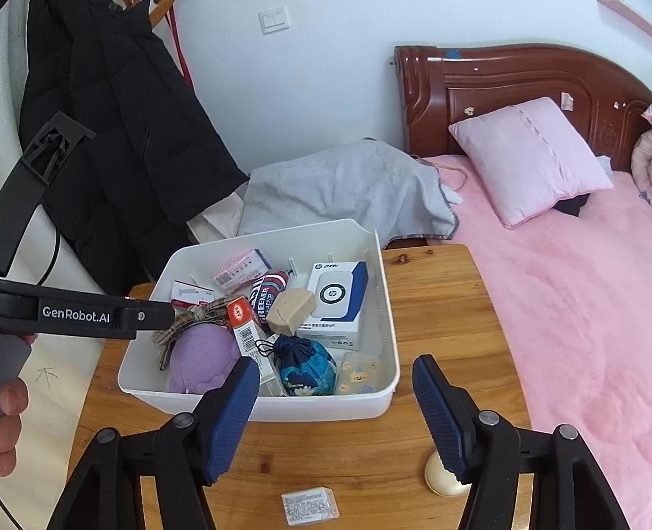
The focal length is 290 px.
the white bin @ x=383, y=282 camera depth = 29.4 cm.
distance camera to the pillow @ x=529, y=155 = 57.4 cm.
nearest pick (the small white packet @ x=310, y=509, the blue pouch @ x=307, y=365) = The small white packet.
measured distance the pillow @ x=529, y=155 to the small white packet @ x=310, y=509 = 82.8 cm.
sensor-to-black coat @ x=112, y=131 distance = 41.4 cm.
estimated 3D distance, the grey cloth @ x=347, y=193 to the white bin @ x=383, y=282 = 43.1 cm.
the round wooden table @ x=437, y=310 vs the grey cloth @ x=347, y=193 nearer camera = The round wooden table.
